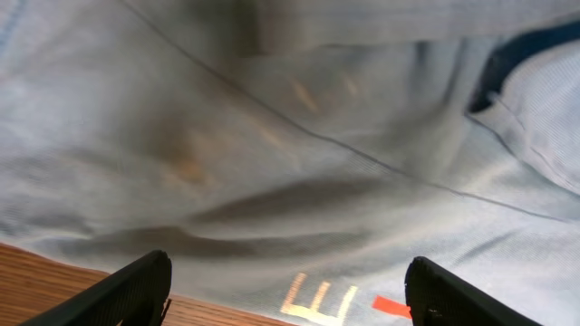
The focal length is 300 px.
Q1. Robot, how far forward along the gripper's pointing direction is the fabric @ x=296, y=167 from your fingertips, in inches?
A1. The fingertips would draw level with the fabric @ x=296, y=167 after a forward move of 1.4 in.

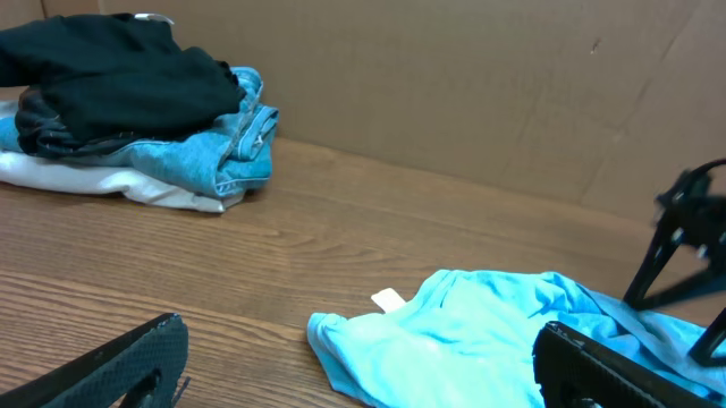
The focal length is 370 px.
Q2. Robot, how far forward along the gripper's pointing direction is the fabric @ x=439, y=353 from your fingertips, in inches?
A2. The fingertips would draw level with the fabric @ x=439, y=353 after a forward move of 5.6 in.

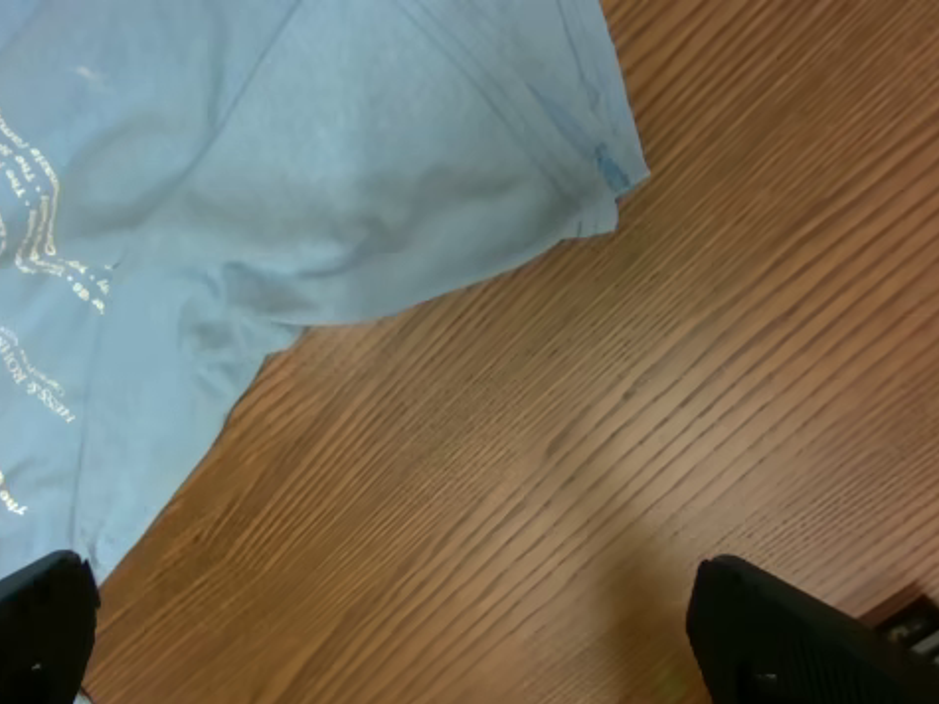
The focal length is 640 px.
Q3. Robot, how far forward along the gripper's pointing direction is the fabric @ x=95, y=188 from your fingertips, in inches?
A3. The fingertips would draw level with the fabric @ x=95, y=188 after a forward move of 8.7 in.

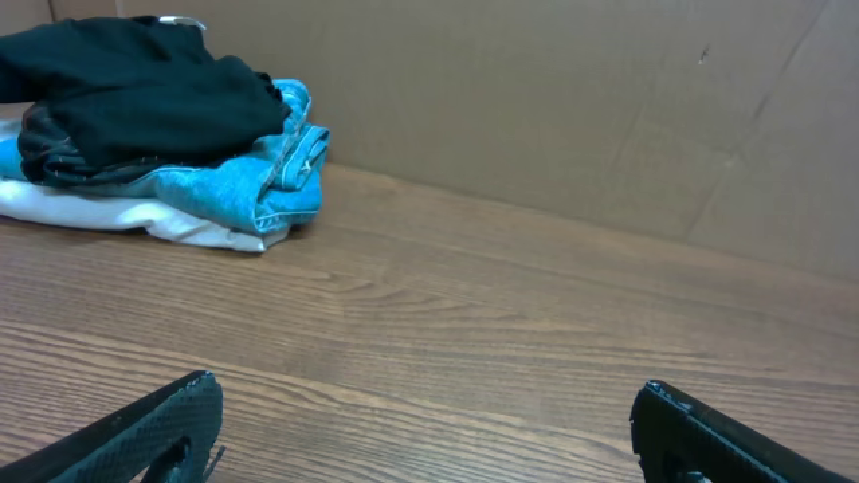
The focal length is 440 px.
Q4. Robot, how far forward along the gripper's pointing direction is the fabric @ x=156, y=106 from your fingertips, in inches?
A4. The fingertips would draw level with the fabric @ x=156, y=106 after a forward move of 11.4 in.

